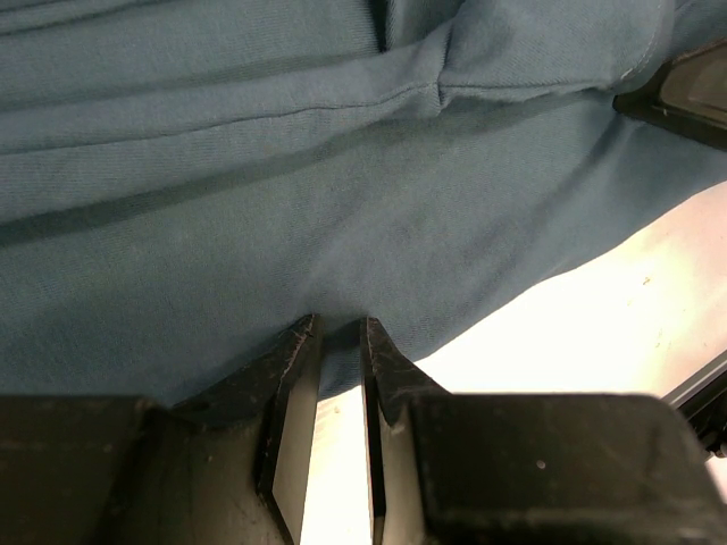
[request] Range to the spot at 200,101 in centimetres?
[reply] roughly 9.9 centimetres
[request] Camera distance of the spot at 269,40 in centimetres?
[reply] roughly 11.5 centimetres
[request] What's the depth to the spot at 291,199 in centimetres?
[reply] roughly 13.1 centimetres
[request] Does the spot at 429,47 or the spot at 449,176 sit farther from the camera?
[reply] the spot at 449,176
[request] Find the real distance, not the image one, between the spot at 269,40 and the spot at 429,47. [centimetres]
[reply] roughly 4.1 centimetres
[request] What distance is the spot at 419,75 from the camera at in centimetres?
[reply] roughly 11.1 centimetres
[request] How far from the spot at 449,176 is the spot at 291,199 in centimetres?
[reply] roughly 5.7 centimetres
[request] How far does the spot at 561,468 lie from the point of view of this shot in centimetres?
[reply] roughly 3.3 centimetres
